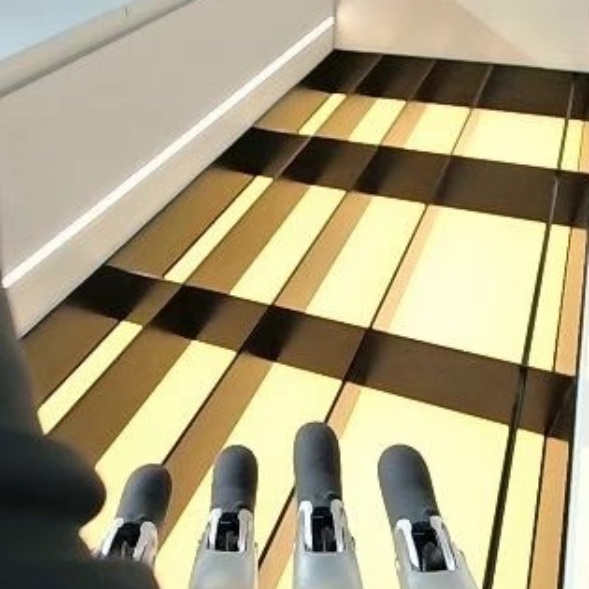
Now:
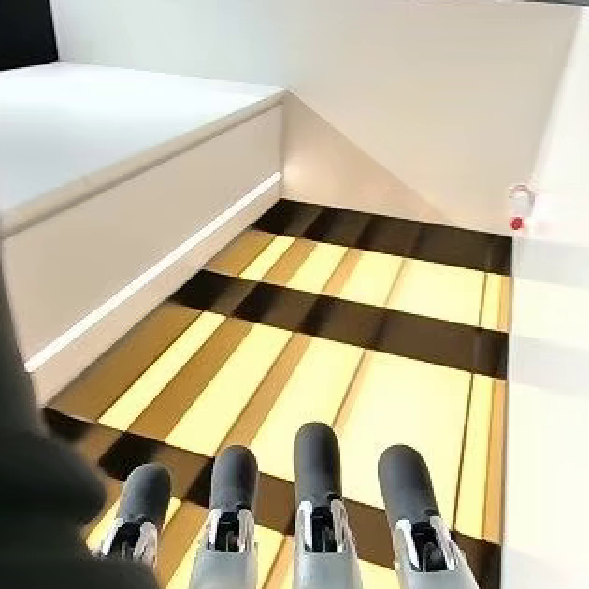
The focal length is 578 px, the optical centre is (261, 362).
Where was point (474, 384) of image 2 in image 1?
[550, 232]
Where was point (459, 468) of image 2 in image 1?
[530, 314]
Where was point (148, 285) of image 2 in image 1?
[193, 143]
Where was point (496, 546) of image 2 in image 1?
[571, 378]
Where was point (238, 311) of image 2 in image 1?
[292, 173]
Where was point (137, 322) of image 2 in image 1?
[187, 184]
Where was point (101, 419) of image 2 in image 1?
[158, 279]
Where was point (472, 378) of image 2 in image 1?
[548, 228]
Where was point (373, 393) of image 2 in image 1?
[437, 248]
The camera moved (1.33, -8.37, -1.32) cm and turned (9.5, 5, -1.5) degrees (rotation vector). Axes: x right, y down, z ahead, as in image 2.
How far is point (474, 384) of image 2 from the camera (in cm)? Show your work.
In image 1: (550, 232)
Lens distortion: too large to triangulate
Estimated depth ~ 117.3 cm
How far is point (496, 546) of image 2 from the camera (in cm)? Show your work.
In image 1: (571, 378)
Lens distortion: too large to triangulate
Estimated depth ~ 81.6 cm
